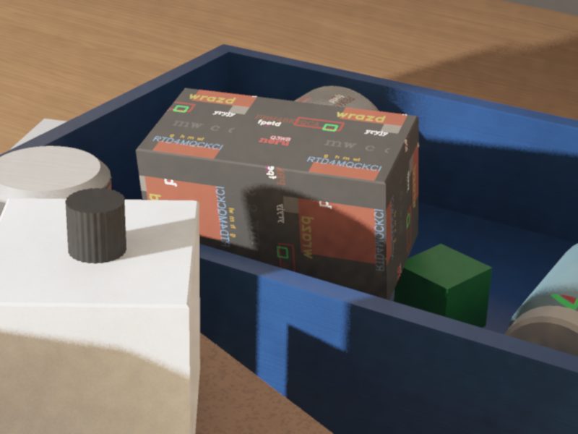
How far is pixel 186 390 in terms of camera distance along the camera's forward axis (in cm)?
40.9

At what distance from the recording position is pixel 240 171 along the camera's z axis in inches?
24.38

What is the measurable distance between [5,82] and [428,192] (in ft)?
1.211

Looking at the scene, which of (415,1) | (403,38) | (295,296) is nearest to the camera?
(295,296)

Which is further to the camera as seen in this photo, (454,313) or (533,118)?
(533,118)

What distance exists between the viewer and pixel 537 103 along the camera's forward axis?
3.237 ft

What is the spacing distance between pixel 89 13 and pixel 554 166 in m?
0.542

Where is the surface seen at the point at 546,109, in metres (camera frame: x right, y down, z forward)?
(0.194, -0.081, 0.976)

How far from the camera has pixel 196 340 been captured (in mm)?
454

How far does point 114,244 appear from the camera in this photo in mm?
418

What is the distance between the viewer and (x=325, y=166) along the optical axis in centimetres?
61.1

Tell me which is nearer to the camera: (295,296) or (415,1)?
(295,296)

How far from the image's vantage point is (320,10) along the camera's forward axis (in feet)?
3.890

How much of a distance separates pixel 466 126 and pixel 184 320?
0.416 m

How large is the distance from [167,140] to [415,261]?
142 millimetres

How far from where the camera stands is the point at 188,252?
16.80 inches

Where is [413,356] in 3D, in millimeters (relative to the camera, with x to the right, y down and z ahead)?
(53, 59, 551)
